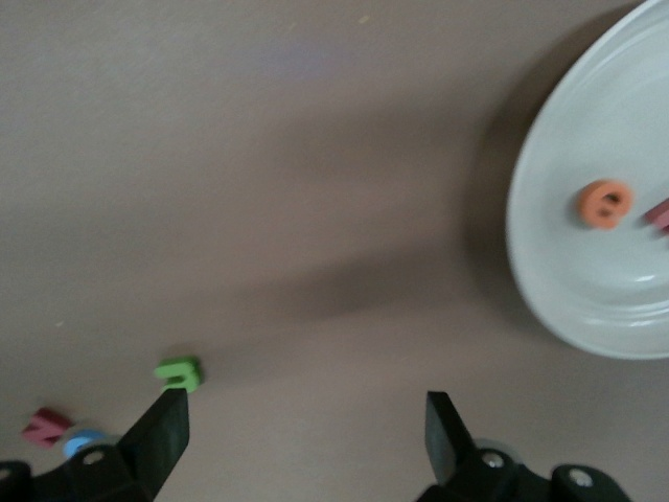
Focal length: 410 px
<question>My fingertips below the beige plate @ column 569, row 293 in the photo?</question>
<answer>Yes.</answer>
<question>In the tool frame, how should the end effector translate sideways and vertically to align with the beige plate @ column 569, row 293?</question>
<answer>It's 14.7 cm to the right and 2.8 cm up.</answer>
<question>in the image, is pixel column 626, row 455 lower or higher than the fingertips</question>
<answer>Pixel column 626, row 455 is lower in the image.</answer>
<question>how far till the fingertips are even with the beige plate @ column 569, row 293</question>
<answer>I'd say 7.3 cm.</answer>
